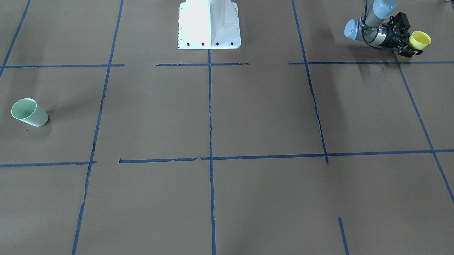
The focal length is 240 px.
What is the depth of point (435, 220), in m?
0.782
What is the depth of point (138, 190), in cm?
78.1
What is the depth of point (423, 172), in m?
0.848
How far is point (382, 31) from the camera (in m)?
0.973
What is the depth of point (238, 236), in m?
0.741
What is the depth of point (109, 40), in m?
1.026
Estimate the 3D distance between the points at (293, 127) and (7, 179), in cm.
96.3
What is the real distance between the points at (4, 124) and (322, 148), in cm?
111.7
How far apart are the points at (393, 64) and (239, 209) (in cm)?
89.1
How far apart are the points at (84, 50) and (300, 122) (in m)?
0.910
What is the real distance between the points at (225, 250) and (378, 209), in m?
0.506
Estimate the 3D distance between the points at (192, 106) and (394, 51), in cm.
87.9
